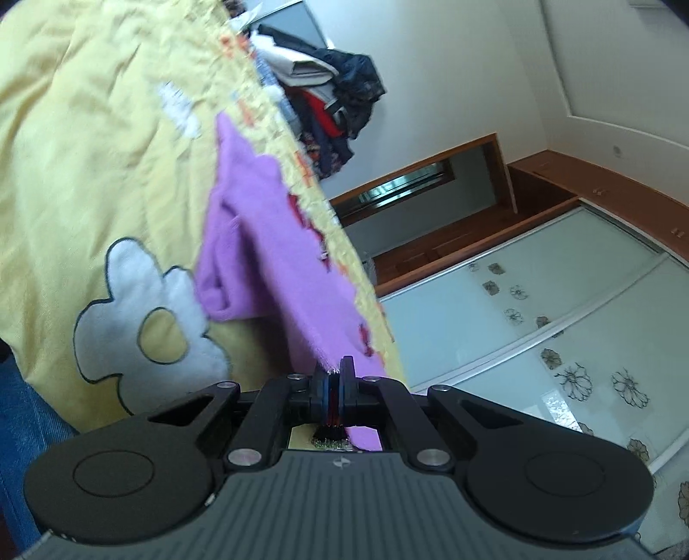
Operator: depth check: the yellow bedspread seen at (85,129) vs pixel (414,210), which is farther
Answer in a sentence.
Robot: Pixel (414,210) is the more distant one.
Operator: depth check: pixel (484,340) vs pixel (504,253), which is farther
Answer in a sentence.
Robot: Pixel (504,253) is the more distant one.
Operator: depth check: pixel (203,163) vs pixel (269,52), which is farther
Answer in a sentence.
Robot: Pixel (269,52) is the more distant one.
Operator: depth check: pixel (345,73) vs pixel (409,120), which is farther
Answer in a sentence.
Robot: Pixel (409,120) is the more distant one.
